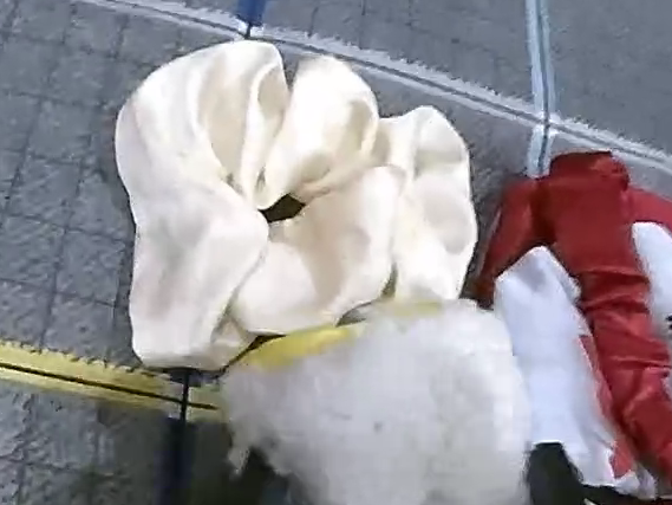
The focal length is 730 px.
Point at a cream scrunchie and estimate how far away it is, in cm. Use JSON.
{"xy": [217, 138], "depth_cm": 15.8}
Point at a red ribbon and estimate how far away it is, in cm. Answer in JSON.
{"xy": [579, 213], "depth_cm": 19.9}
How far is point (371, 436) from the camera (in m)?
0.116
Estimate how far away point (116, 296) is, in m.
0.167
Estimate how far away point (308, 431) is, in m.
0.116
